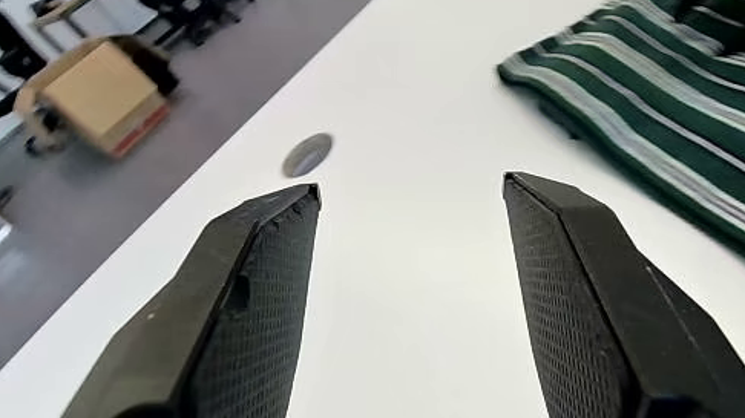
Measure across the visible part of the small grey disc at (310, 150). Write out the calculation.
Physical span ≈ 5.9 cm
Edges: (285, 176), (329, 133)
Span in pixels = sqrt((329 - 285)^2 + (176 - 133)^2) = 62 px
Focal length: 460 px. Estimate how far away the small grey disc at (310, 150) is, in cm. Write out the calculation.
Distance = focal length * physical span / span in pixels = 460 * 5.9 / 62 = 43.8 cm
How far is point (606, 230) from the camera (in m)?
0.068
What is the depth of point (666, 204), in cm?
24.3
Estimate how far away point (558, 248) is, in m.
0.070
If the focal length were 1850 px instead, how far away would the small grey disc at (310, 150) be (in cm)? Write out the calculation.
Distance = focal length * physical span / span in pixels = 1850 * 5.9 / 62 = 176.0 cm
